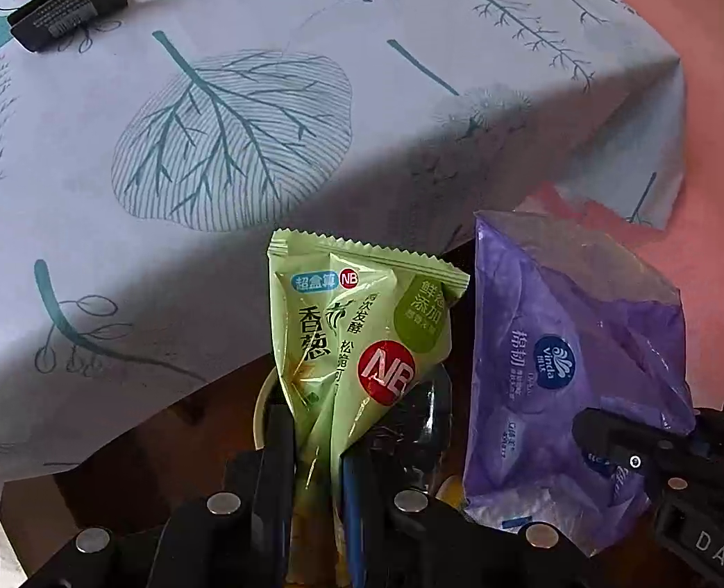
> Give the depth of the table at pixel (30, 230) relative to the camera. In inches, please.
Somewhere near 5 inches.
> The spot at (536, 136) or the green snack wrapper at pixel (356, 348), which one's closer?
The green snack wrapper at pixel (356, 348).
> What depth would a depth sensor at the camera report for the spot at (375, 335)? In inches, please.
The depth is 4 inches.
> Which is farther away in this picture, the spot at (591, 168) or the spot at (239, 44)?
the spot at (591, 168)
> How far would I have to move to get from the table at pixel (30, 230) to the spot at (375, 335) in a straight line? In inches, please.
Roughly 5 inches.
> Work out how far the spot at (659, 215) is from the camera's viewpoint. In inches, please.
Somewhere near 13 inches.
